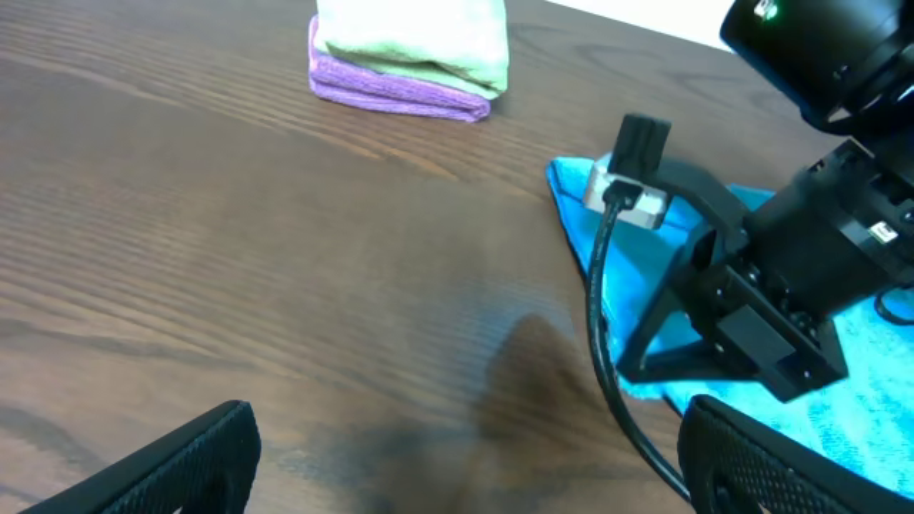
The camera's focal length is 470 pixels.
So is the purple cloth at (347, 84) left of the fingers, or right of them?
Left.
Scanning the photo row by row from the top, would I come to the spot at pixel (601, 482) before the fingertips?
No.
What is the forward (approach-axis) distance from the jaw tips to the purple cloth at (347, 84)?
12.6in.
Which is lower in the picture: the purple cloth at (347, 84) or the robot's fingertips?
The robot's fingertips.
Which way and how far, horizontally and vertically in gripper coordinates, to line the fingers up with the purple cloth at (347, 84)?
3.5in left and 1.3in up.
